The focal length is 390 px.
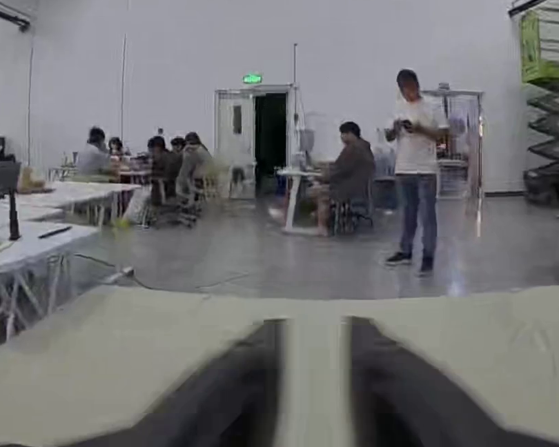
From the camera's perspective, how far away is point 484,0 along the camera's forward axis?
6215 mm

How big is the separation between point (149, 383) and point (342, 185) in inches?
141.97

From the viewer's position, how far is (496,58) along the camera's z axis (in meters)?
6.44

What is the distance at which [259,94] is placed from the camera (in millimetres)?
7041

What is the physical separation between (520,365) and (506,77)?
24.517 feet

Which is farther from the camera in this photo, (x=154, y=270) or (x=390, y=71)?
(x=390, y=71)

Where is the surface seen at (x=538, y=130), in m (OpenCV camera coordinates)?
(4.555, -1.483, 5.774)

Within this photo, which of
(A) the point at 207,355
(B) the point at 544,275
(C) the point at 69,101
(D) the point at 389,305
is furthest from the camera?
(C) the point at 69,101

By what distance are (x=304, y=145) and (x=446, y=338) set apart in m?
6.08

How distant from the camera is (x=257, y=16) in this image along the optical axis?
22.060 feet

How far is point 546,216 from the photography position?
5.03 m

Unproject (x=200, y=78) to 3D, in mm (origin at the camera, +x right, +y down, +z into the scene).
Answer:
(-1547, -2710, 7055)

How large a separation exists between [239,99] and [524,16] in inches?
222.26

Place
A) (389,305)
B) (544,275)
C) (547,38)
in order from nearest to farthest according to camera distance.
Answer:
(389,305)
(544,275)
(547,38)

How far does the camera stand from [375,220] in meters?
5.48

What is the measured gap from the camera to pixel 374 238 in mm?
4533

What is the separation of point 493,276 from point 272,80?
5397mm

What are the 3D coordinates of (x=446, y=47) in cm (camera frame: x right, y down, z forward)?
(319.8, -329.8, 651.8)

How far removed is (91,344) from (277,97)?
6.54 metres

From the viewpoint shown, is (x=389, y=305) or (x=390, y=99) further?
(x=390, y=99)

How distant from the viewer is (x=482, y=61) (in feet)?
21.29

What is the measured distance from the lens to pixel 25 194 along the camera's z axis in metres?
2.36

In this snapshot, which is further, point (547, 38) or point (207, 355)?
point (547, 38)
